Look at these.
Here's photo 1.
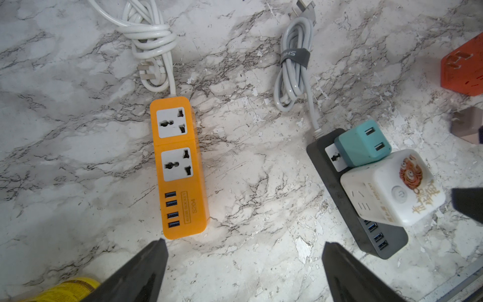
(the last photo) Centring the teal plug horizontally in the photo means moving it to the left.
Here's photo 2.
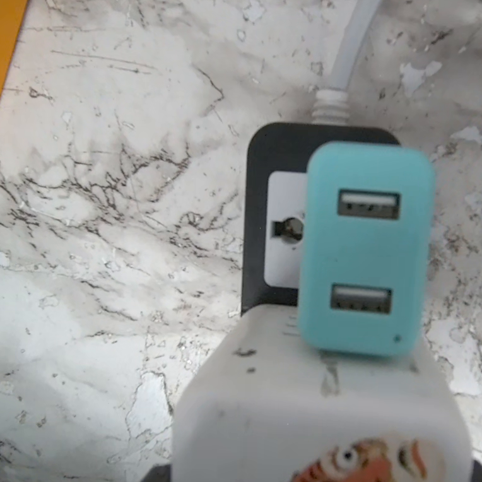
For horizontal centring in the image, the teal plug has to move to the left.
